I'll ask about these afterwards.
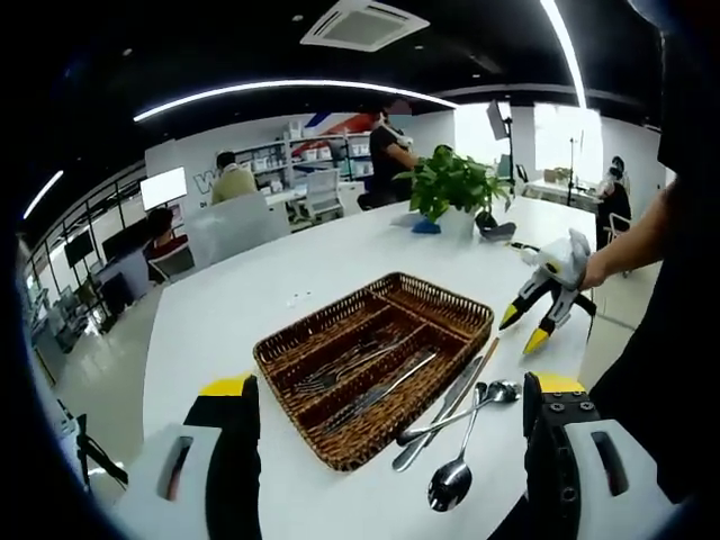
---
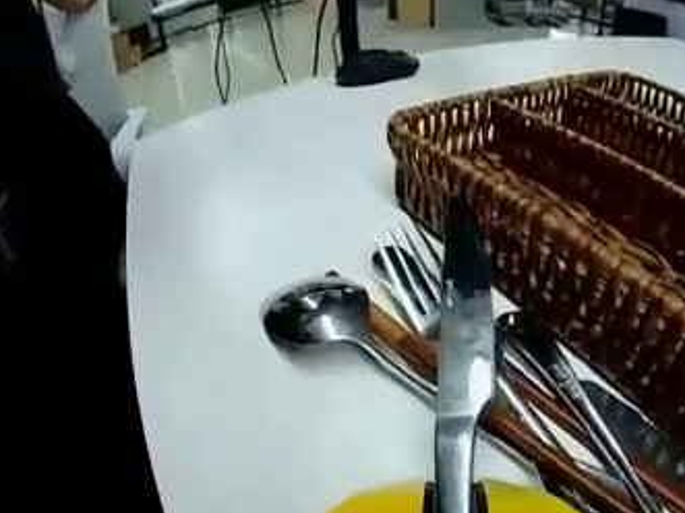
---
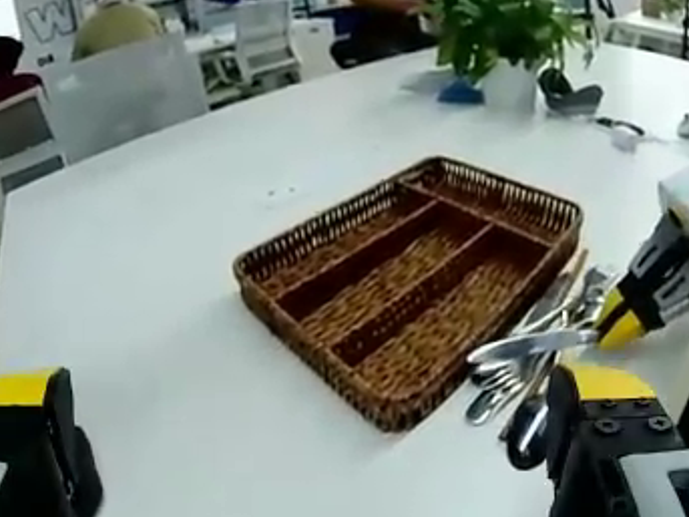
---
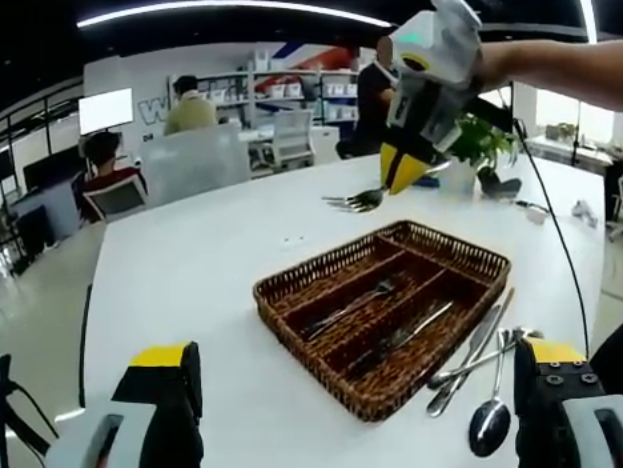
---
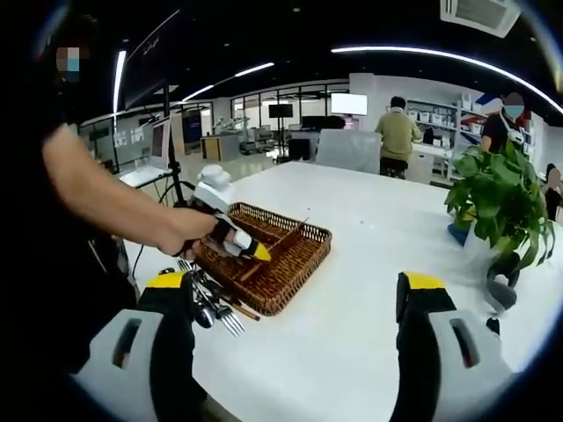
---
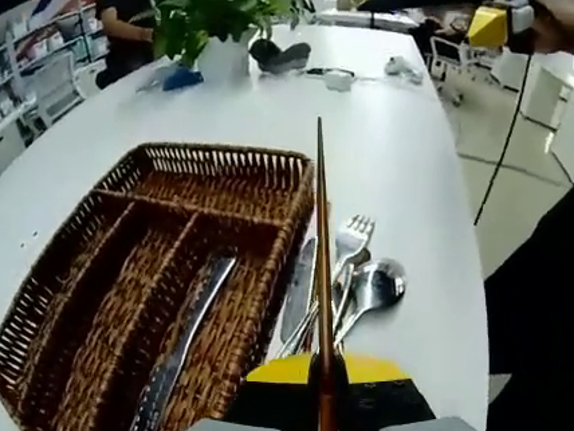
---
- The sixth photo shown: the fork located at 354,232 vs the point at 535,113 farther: The point at 535,113
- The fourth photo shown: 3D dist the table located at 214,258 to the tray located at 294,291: 0.237 meters
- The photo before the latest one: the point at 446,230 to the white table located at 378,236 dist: 0.277 meters
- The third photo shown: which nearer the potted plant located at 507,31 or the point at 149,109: The potted plant located at 507,31
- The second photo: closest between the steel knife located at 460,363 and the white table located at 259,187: The steel knife
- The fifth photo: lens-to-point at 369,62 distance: 3.740 meters
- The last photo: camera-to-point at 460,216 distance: 0.281 meters
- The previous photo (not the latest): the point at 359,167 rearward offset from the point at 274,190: 0.289 meters
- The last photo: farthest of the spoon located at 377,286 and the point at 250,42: The point at 250,42
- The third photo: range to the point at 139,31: 1.871 meters
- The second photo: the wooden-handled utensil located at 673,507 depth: 0.097 meters
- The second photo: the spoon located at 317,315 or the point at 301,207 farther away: The point at 301,207
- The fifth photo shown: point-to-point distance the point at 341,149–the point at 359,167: 0.179 meters
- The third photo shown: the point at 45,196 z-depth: 0.784 meters
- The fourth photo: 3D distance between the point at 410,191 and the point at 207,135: 0.855 meters
